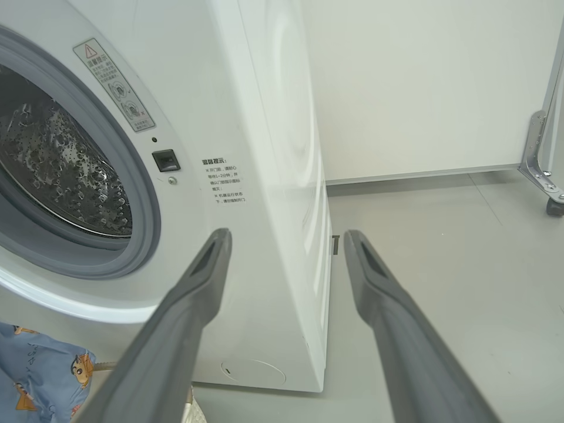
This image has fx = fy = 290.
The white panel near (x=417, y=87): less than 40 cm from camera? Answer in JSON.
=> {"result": false}
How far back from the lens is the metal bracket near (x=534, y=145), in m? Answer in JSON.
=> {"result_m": 0.790}
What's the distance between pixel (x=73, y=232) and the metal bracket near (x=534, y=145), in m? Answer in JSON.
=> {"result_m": 1.099}
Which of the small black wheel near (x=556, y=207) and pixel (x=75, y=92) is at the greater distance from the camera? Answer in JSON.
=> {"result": "small black wheel near (x=556, y=207)"}
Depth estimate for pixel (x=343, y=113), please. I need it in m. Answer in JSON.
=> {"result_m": 0.782}
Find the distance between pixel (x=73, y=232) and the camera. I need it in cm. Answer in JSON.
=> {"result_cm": 44.7}
